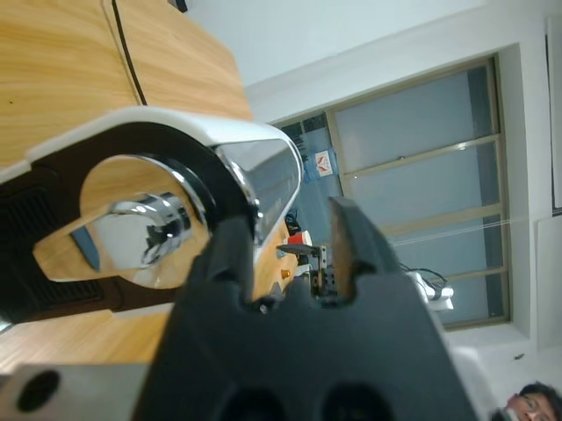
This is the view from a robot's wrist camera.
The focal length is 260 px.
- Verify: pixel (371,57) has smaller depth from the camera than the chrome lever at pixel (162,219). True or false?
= False.
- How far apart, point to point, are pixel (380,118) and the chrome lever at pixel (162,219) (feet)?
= 7.3
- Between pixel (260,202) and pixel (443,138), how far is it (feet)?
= 7.7
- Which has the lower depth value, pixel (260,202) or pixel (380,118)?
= pixel (260,202)
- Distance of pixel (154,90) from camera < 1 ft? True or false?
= False.
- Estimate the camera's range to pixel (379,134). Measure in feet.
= 6.8
